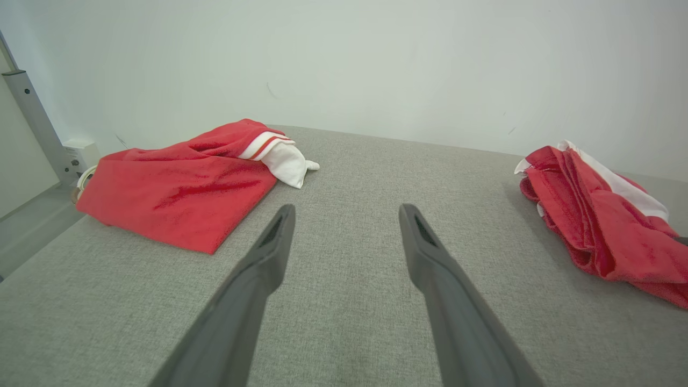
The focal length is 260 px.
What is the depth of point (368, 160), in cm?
35.1
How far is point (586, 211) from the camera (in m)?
0.220
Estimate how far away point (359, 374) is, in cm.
14.9
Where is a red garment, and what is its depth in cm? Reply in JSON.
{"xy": [183, 183], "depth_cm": 22.0}
